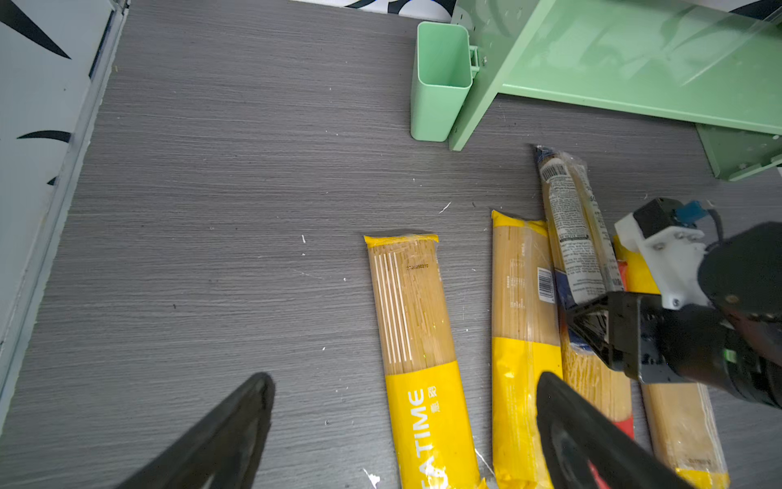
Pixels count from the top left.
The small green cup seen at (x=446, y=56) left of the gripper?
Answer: No
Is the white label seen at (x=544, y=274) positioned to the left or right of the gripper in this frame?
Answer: right
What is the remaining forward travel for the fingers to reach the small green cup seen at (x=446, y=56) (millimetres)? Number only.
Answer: 359
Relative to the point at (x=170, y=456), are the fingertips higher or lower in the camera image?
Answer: Higher
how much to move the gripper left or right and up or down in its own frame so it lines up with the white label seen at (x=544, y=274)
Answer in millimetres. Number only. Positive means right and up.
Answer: (182, -106)
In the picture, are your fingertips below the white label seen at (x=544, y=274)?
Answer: Yes
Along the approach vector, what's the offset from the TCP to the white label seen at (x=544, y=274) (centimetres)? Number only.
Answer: 22
